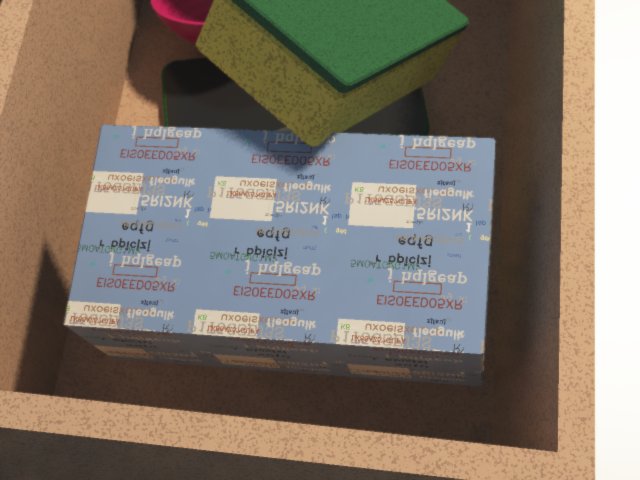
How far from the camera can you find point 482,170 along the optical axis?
0.443 meters

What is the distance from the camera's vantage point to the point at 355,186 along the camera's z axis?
44.9 centimetres

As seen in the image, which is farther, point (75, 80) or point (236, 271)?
point (75, 80)

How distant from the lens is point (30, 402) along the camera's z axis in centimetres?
38.5

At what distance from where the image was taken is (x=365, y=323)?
428 millimetres

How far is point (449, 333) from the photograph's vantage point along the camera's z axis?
16.59 inches

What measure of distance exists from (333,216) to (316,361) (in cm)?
6.6

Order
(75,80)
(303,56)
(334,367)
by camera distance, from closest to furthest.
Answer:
(303,56), (334,367), (75,80)

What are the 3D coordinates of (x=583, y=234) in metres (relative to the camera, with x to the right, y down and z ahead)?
(0.104, -0.002, 0.415)

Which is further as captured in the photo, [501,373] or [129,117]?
[129,117]

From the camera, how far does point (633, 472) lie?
1.789ft

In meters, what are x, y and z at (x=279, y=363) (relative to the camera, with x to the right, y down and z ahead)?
(-0.018, 0.056, 0.475)

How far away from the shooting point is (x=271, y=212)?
0.450 meters

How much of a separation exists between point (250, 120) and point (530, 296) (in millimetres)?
223

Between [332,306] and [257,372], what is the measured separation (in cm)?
14.4

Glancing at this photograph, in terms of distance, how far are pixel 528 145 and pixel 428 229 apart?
11.6 cm

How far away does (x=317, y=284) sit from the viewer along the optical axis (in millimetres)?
436
